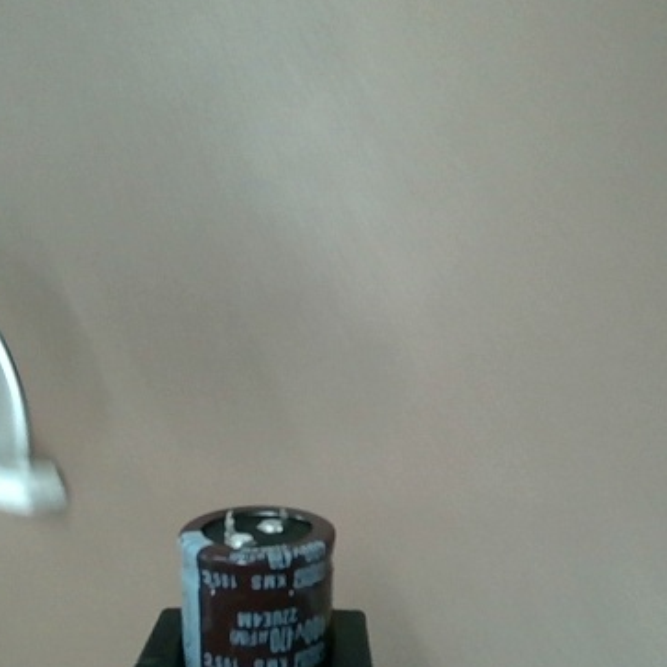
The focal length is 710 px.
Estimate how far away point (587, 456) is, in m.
0.25
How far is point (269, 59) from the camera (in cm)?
26.3
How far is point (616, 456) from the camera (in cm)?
24.8
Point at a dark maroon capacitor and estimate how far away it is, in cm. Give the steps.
Pixel: (256, 563)
Edge pixels: (184, 646), (327, 646)
Span in the image = 327 - 184 = 143 px
Physical span ≈ 2.7 cm
Depth = focal length · physical span / span in the image = 710 · 2.7 / 143 = 13.4 cm
